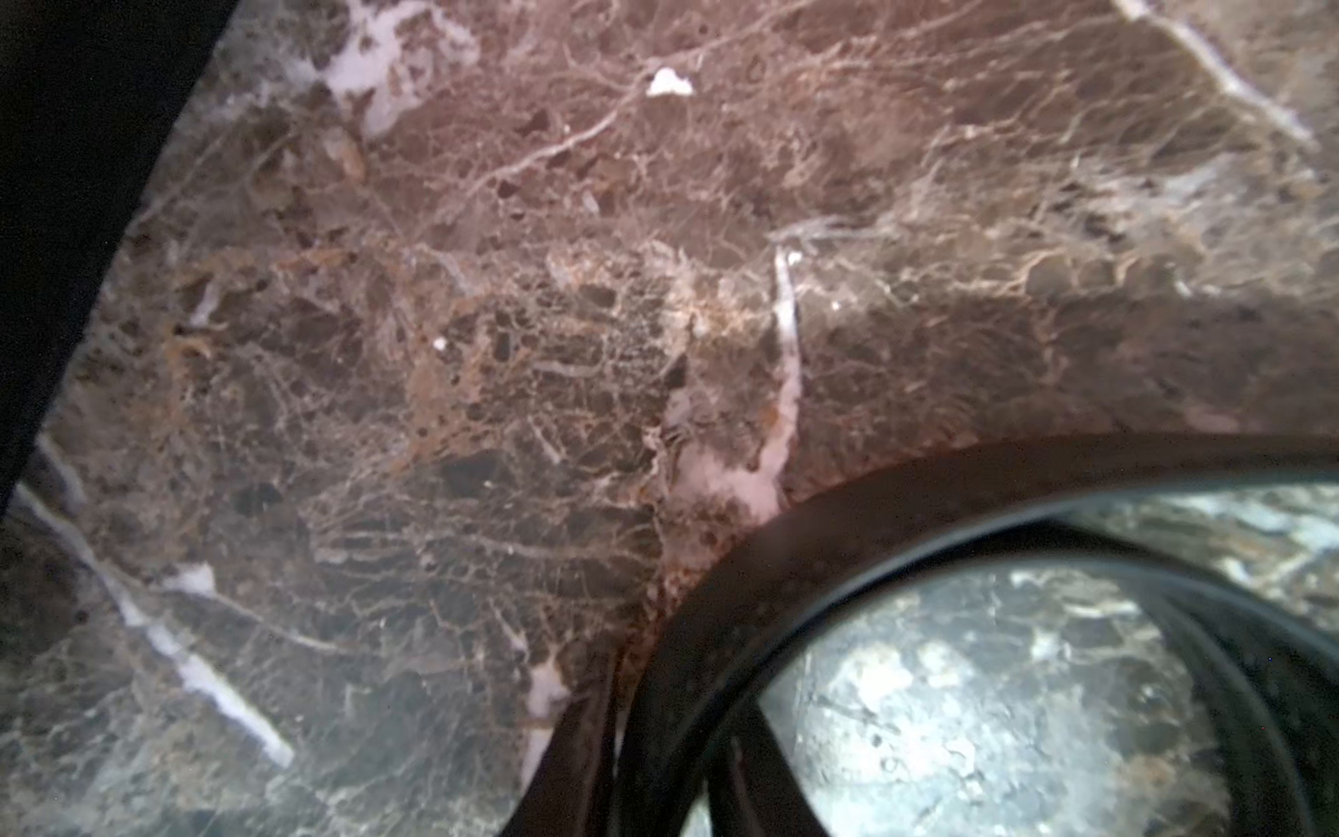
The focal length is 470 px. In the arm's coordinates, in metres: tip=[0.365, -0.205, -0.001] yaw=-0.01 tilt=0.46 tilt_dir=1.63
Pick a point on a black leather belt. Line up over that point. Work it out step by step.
Black leather belt: at (699, 716)
Going straight down, the gripper lands at: (659, 673)
Error right in the image ≈ 0.007 m
Error up in the image ≈ 0.010 m, ignoring height (the point only appears below the landing spot because of the viewpoint)
Image right, in the arm's axes = (cos(yaw), sin(yaw)) = (cos(-0.01), sin(-0.01)) = (1.000, -0.010)
Image up, in the arm's axes = (-sin(yaw), cos(yaw)) = (0.010, 1.000)
Move = error right × image right + error up × image up = 0.007 × (1.000, -0.010) + 0.010 × (0.010, 1.000) = (0.007, 0.010) m
New position = tip + move = (0.365, -0.205) + (0.007, 0.010) = (0.372, -0.195) m
Distance to move = √(0.007² + 0.010²) = 0.012 m
Lined up before the move (within 0.02 m)? 0.012 < 0.02, so yes
